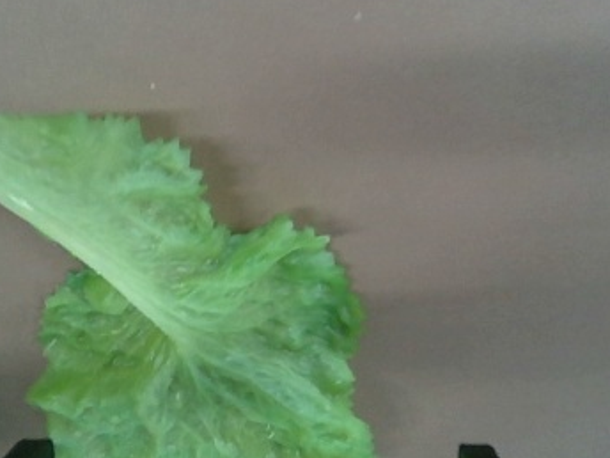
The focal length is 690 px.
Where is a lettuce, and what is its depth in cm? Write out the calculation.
Location: (194, 386)
Opposite edges: (41, 340), (308, 229)
Apparent size = √((308 − 41)² + (340 − 229)²) = 289 px
True size ≈ 9.8 cm
Depth = focal length × true size / apparent size = 690 × 9.8 / 289 = 23.4 cm
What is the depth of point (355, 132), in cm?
21.3
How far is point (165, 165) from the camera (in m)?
0.195
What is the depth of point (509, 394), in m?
0.250
